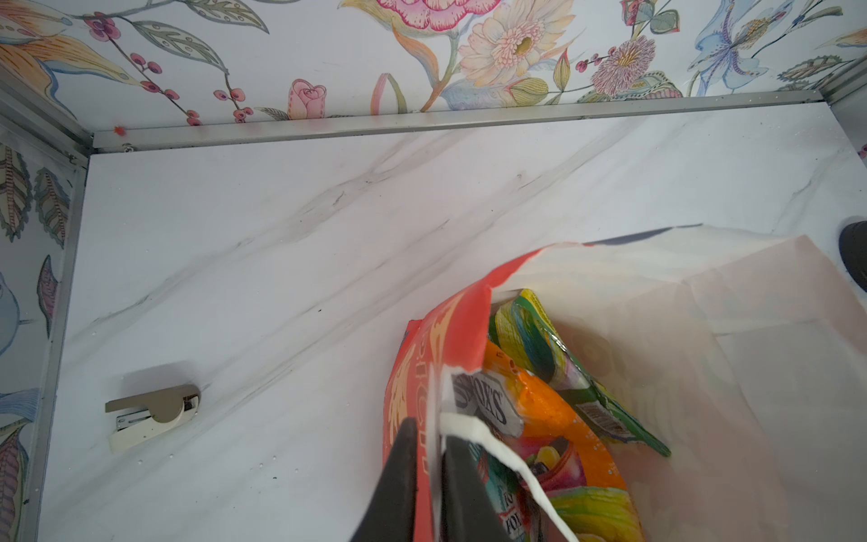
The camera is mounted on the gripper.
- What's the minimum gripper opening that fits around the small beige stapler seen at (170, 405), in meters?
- Around 0.034 meters, I'd say.
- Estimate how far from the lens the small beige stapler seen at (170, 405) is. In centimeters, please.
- It's about 26.3 centimeters away.
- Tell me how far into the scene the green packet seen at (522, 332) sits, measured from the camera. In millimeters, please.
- About 203 millimeters.
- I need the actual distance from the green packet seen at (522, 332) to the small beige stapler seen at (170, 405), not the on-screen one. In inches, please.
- Around 11.9 inches, point to point.
